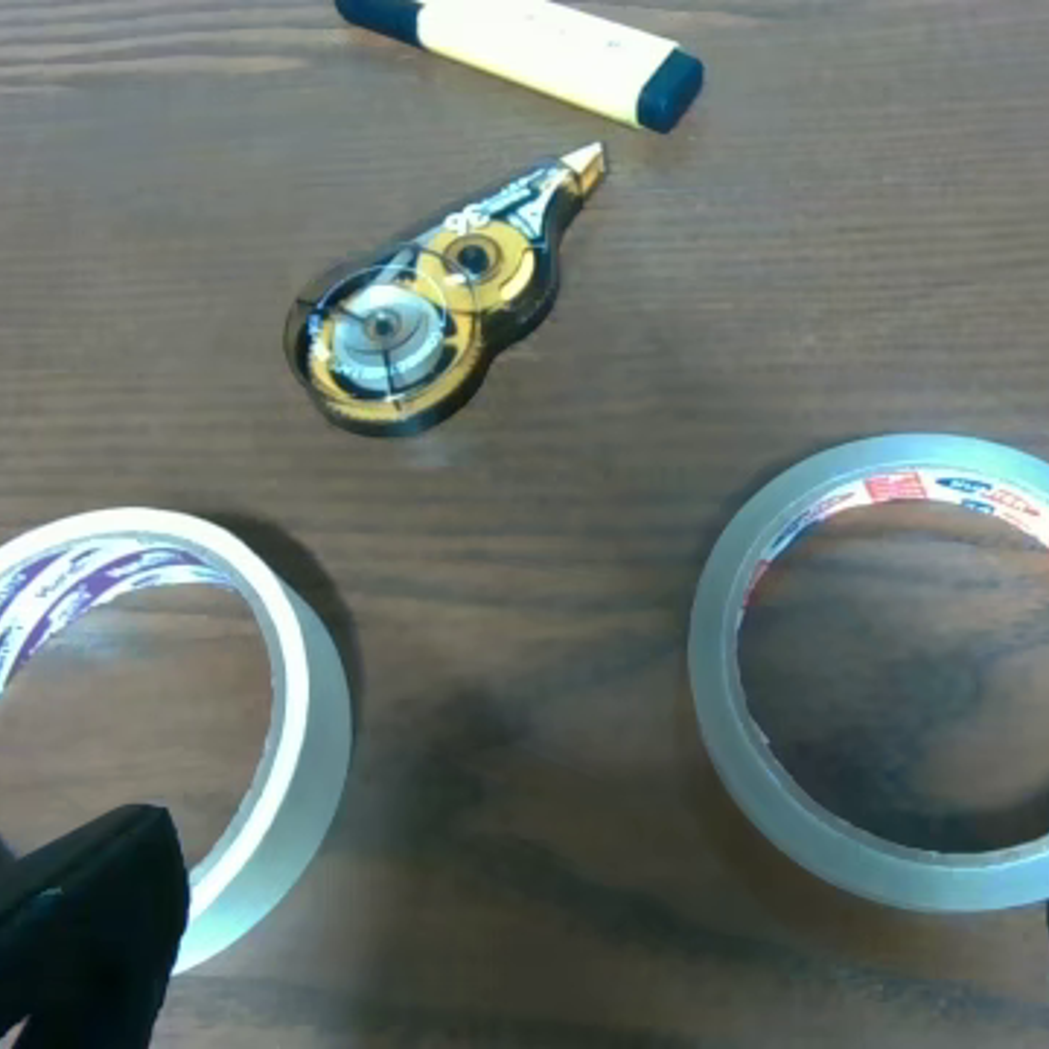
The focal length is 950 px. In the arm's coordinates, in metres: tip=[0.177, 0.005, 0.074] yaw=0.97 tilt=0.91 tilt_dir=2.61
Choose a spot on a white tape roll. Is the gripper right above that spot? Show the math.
White tape roll: pixel (100, 555)
Going straight down, the gripper lands at: (646, 915)
Error right in the picture ≈ -0.114 m
Error up in the picture ≈ 0.069 m
Picture right, in the arm's axes = (cos(yaw), sin(yaw)) = (cos(0.97), sin(0.97)) = (0.565, 0.825)
Picture up, in the arm's axes = (-sin(yaw), cos(yaw)) = (-0.825, 0.565)
Move = error right × picture right + error up × picture up = -0.114 × (0.565, 0.825) + 0.069 × (-0.825, 0.565) = (-0.121, -0.055) m
Target = tip + move = (0.177, 0.005) + (-0.121, -0.055) = (0.056, -0.050) m
Distance to move = √((-0.121)² + (-0.055)²) = 0.133 m
Lined up (within 0.02 m)? 0.133 ≥ 0.02, so no
